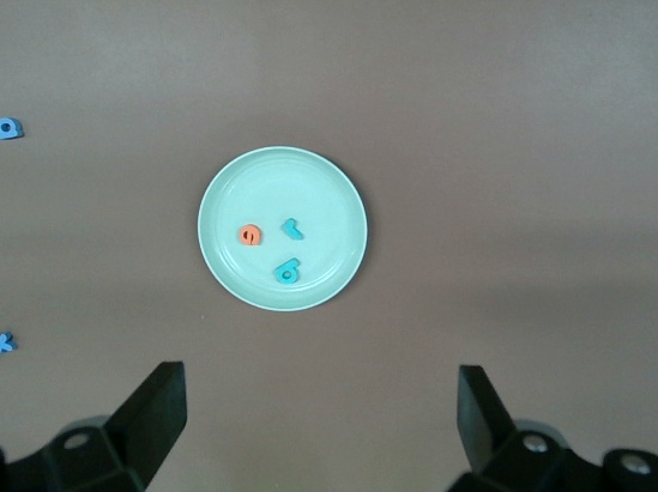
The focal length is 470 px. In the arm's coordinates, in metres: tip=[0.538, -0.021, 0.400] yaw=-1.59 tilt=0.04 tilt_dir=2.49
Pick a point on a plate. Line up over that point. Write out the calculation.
Plate: at (283, 217)
Spot straight below the gripper: (352, 208)
Gap right in the picture: about -0.084 m
Gap up in the picture: about -0.012 m
Picture right, in the arm's axes = (cos(yaw), sin(yaw)) = (cos(-1.59), sin(-1.59)) = (-0.019, -1.000)
Picture up, in the arm's axes = (-sin(yaw), cos(yaw)) = (1.000, -0.019)
Move = gap right * picture right + gap up * picture up = -0.084 * (-0.019, -1.000) + (-0.012) * (1.000, -0.019) = (-0.010, 0.084) m
Target = tip + move = (0.538, -0.021) + (-0.010, 0.084) = (0.528, 0.063) m
Distance to move = sqrt((-0.010)^2 + 0.084^2) = 0.085 m
Lined up already (within 0.02 m)? 0.085 >= 0.02, so no
